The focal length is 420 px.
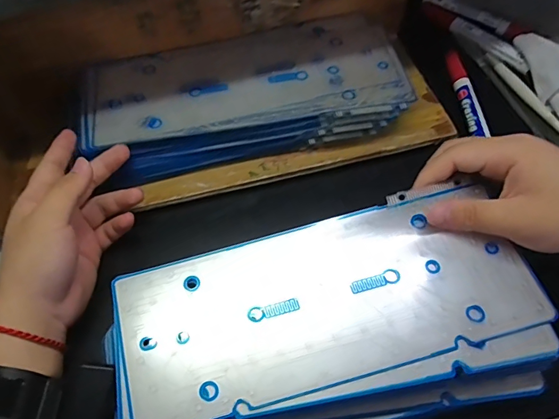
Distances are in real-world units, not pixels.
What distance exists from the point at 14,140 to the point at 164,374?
0.300m

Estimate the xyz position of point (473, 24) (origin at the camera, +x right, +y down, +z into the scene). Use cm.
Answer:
(21.4, -20.3, 50.5)

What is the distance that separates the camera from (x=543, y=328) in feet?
0.912

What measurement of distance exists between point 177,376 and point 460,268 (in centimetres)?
20.7

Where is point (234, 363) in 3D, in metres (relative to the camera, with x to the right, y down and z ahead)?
(-0.029, 0.100, 0.260)

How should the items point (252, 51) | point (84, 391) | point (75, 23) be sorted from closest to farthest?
1. point (84, 391)
2. point (75, 23)
3. point (252, 51)

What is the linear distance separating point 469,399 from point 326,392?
105 mm

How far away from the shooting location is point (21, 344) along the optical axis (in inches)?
10.42

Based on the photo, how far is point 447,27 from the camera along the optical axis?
51.3cm

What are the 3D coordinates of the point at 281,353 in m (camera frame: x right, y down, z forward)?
(0.001, 0.094, 0.264)

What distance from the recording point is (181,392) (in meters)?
0.250

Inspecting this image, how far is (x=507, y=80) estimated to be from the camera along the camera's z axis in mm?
472

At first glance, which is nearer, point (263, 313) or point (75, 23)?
point (263, 313)

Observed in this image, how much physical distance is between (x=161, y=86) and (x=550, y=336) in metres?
0.368

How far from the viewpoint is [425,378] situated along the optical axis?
260 mm

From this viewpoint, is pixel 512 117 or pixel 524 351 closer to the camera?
pixel 524 351

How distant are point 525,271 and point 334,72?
0.231 meters

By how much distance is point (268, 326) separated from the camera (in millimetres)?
274

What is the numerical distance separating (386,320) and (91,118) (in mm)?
304

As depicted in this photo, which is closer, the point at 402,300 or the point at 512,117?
the point at 402,300

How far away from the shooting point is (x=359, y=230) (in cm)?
30.8

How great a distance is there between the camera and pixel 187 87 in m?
0.396

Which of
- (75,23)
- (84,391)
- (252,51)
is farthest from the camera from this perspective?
(252,51)
